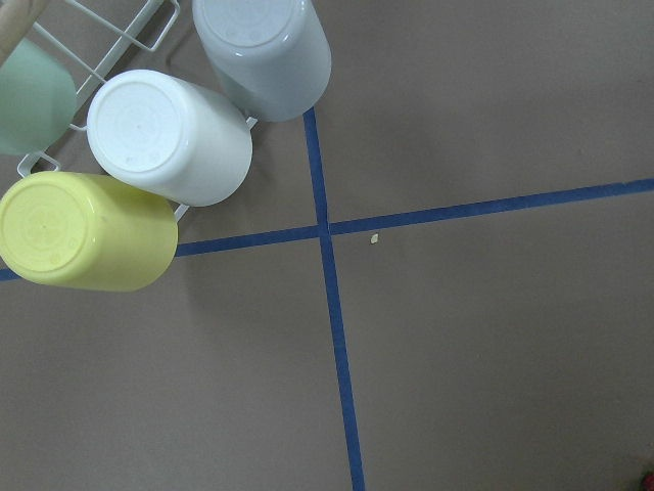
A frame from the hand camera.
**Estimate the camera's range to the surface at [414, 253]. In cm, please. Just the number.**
37.3

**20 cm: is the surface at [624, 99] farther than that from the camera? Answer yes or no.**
Yes

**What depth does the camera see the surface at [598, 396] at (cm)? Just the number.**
36.0

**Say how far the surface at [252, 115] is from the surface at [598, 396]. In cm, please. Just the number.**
32.7

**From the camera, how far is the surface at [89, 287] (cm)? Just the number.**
25.9

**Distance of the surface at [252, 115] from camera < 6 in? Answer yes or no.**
No

